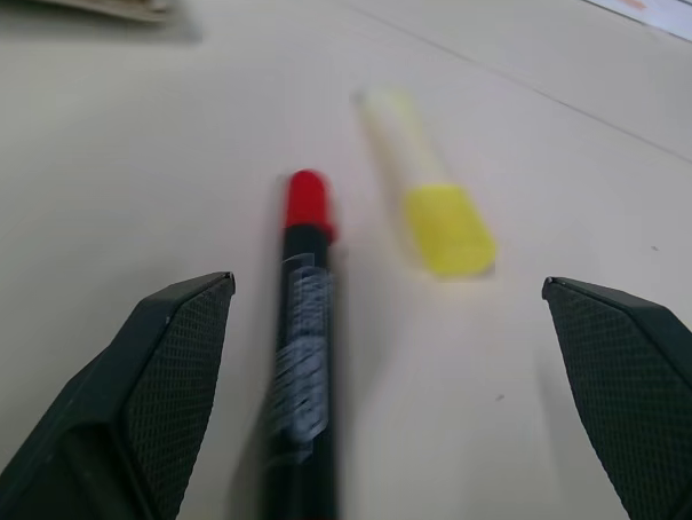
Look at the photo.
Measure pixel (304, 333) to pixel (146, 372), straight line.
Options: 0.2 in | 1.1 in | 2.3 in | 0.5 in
2.3 in
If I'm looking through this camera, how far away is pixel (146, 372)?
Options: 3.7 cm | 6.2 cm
6.2 cm
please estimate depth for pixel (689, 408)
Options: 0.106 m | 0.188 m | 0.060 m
0.060 m
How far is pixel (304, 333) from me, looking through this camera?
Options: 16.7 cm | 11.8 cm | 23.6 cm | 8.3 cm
11.8 cm
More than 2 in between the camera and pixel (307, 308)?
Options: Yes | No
Yes
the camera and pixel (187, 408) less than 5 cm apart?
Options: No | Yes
No
